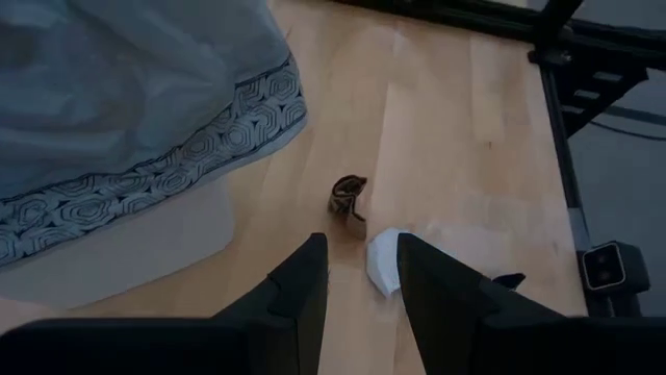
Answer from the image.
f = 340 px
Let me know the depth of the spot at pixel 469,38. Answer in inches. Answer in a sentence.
The camera sees the spot at pixel 469,38 at a depth of 23.1 inches.
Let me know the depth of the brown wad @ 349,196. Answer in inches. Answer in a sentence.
The camera sees the brown wad @ 349,196 at a depth of 13.3 inches.
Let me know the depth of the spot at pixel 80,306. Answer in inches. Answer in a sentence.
The camera sees the spot at pixel 80,306 at a depth of 12.3 inches.
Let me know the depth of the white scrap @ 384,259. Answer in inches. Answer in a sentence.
The camera sees the white scrap @ 384,259 at a depth of 13.9 inches.
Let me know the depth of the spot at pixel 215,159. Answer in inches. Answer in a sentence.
The camera sees the spot at pixel 215,159 at a depth of 7.1 inches.
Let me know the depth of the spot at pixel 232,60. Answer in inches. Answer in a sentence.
The camera sees the spot at pixel 232,60 at a depth of 6.0 inches.
